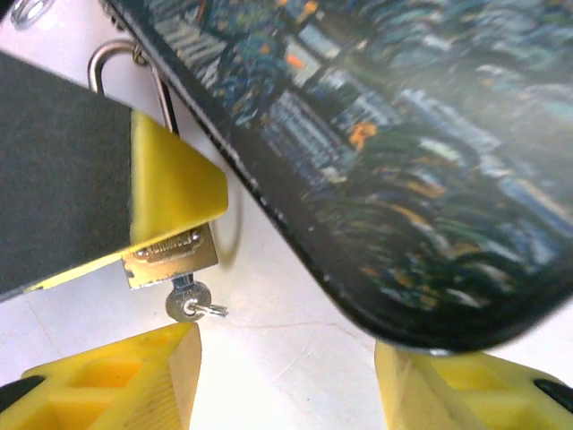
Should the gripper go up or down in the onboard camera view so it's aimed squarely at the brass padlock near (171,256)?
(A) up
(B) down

(A) up

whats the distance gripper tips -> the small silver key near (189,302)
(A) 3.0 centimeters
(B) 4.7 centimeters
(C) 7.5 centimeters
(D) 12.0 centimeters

(B) 4.7 centimeters

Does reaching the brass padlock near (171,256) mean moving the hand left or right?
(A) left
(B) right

(A) left

